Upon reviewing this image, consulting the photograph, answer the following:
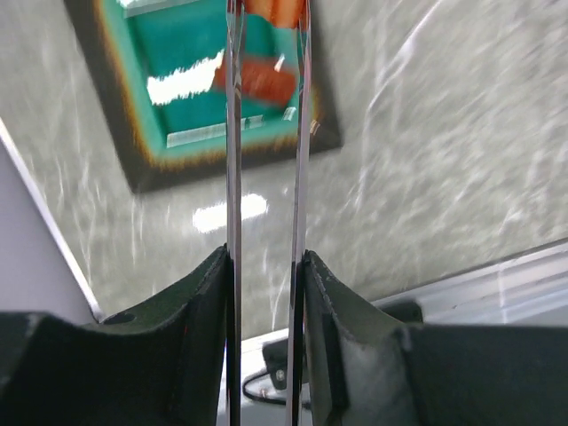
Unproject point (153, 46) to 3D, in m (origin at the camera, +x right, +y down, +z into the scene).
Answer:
(-0.115, -0.150, 0.307)

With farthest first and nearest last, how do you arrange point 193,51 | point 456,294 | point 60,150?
point 456,294
point 60,150
point 193,51

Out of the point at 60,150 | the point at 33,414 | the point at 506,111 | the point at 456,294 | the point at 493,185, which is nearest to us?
the point at 33,414

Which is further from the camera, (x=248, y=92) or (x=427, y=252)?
(x=427, y=252)

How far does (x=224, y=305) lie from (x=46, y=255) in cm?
34.4

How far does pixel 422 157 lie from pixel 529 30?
6.28 inches

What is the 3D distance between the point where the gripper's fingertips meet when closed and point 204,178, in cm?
20.1

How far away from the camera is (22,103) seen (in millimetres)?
320

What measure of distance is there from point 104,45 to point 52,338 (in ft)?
1.07

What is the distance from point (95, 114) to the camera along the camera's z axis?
1.077ft

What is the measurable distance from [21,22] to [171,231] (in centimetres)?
22.7

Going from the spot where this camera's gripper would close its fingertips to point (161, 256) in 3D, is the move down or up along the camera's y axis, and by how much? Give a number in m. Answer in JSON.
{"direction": "down", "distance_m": 0.027}

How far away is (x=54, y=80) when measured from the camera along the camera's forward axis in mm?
317

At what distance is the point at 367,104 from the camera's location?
35.1 cm

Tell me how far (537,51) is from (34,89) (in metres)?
0.49

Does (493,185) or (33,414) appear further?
(493,185)

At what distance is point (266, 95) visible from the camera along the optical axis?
0.31 m

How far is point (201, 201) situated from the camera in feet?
1.19

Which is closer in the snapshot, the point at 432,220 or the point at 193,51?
the point at 193,51

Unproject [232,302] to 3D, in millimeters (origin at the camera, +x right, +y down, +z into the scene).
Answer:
(-19, 33, 133)

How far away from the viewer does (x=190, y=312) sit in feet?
0.27

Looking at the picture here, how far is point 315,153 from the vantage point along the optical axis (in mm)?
336

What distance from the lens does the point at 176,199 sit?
360 mm

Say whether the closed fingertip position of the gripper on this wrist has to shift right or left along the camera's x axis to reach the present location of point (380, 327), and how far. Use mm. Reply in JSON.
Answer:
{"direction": "right", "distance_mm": 26}

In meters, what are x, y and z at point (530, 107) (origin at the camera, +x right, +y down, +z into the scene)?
(0.265, -0.115, 0.368)

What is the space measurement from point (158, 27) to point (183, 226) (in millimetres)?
190

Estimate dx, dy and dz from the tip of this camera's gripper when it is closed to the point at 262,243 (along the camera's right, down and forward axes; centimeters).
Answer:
(-1.7, 1.4, 23.5)
